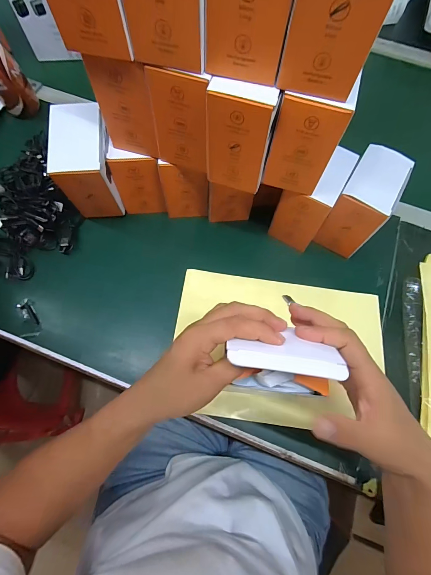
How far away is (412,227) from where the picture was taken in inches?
18.77

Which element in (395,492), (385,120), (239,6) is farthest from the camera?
(385,120)

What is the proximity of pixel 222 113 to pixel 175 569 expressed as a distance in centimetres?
40.1

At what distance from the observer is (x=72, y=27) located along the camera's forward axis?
0.799ft

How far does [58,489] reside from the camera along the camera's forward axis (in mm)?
262

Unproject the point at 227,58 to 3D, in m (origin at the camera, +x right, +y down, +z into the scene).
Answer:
(0.010, -0.191, 0.242)

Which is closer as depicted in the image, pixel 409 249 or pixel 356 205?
pixel 356 205

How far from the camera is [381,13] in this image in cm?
19.2

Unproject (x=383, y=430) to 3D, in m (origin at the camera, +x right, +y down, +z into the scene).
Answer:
(0.137, 0.116, 0.237)

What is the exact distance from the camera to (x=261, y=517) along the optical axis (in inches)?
15.04

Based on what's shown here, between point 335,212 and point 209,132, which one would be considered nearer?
point 209,132

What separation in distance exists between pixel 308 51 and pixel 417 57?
695 mm

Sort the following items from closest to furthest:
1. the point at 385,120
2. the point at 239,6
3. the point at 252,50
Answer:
the point at 239,6, the point at 252,50, the point at 385,120

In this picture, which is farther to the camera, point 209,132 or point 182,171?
point 182,171

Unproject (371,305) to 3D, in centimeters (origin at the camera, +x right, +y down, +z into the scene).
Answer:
(23.0, 2.6, 42.9)

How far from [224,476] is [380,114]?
3.552 ft

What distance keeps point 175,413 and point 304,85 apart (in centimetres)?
30.0

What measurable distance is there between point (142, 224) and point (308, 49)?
1.032 ft

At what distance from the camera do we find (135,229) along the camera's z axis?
0.460 metres

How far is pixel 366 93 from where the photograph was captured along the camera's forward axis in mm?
888

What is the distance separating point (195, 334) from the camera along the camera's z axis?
0.808ft

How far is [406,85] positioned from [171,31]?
3.007 ft

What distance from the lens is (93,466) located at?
269mm
